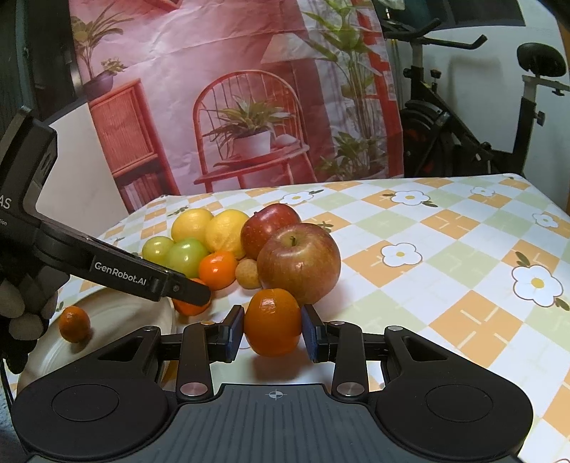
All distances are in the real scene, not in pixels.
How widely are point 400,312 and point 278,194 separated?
333mm

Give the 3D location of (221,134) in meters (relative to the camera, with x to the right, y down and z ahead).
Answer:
(-0.181, -0.408, 0.871)

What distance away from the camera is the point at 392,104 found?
1.000m

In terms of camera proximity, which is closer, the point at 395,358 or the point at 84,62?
the point at 395,358

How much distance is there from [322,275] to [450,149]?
116.3 cm

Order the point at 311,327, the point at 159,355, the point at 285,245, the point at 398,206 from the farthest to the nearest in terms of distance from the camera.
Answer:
the point at 398,206, the point at 285,245, the point at 311,327, the point at 159,355

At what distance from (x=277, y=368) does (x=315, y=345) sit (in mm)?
77

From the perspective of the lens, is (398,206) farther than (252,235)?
Yes

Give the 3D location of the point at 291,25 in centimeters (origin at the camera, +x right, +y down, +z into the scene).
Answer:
(7.2, -85.2, 74.3)

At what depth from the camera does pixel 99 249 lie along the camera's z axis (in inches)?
4.70

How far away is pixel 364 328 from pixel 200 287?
0.130 m

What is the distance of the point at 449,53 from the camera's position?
85.1 centimetres

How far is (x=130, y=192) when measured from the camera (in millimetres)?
838

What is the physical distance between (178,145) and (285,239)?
31.67 inches

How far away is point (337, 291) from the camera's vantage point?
0.701ft

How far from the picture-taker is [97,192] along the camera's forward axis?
104.1 centimetres

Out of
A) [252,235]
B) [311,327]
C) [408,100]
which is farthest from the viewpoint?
[408,100]

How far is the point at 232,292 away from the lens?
9.81 inches

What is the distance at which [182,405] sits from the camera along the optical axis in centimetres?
5.2

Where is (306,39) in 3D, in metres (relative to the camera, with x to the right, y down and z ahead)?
(0.131, -0.811, 0.786)

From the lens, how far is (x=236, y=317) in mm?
122

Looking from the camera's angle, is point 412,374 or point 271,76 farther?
point 271,76

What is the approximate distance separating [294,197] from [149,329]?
372mm
